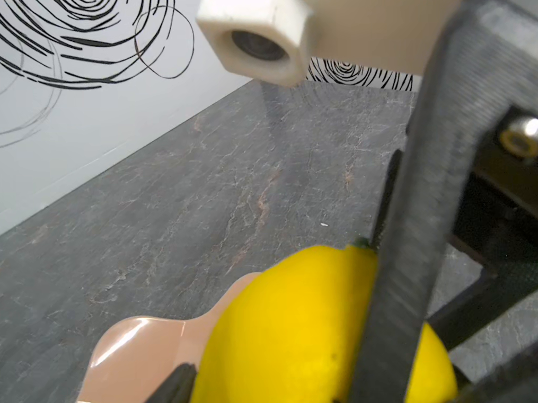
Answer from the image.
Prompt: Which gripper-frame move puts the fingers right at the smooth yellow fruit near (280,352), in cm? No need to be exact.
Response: 1 cm left, 3 cm up and 1 cm back

